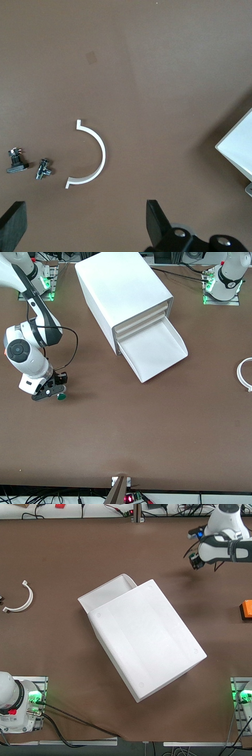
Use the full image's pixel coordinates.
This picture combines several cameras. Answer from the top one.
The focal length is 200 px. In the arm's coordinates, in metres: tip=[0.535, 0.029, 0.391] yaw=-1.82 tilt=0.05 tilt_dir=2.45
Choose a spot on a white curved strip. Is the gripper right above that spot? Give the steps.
White curved strip: pixel (103, 154)
Going straight down, the gripper lands at: (99, 131)
Offset right in the picture ≈ 0.009 m
Offset up in the picture ≈ -0.064 m
Picture right, in the arm's axes = (cos(yaw), sin(yaw)) = (cos(-1.82), sin(-1.82)) = (-0.247, -0.969)
Picture up, in the arm's axes = (-sin(yaw), cos(yaw)) = (0.969, -0.247)
Move = offset right × picture right + offset up × picture up = 0.009 × (-0.247, -0.969) + (-0.064) × (0.969, -0.247) = (-0.064, 0.007) m
New position = tip + move = (0.535, 0.029) + (-0.064, 0.007) = (0.471, 0.036) m
Length of the move = √((-0.064)² + 0.007²) = 0.064 m
Lined up (within 0.02 m)? 0.064 ≥ 0.02, so no
